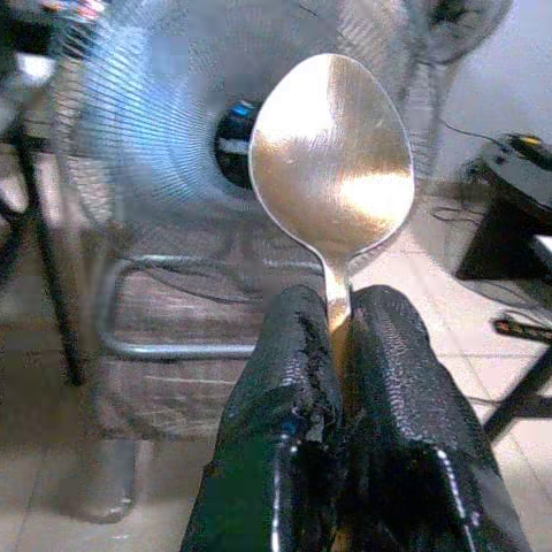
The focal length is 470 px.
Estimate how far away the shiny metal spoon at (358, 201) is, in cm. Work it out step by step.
Actual size ≈ 3.7 cm
Edges: (288, 234), (412, 177)
Apparent size = √((412 - 288)² + (234 - 177)²) = 136 px
Depth = focal length × actual size / apparent size = 470 × 3.7 / 136 = 12.8 cm
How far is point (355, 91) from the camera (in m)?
0.123
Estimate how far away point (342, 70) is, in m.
0.122
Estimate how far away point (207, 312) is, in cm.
69.2
